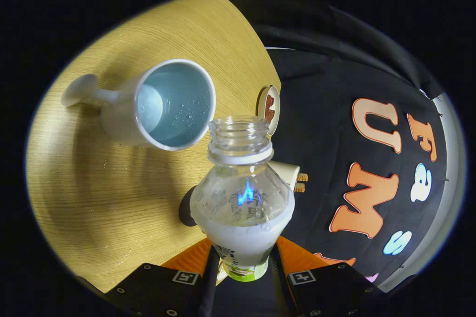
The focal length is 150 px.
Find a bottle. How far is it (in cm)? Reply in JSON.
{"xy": [242, 204], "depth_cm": 7.5}
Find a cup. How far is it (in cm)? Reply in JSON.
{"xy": [163, 104], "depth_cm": 14.3}
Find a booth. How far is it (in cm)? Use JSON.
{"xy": [316, 116], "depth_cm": 63.6}
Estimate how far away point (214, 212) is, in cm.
7.6
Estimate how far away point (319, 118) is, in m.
0.63
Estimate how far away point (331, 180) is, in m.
0.59
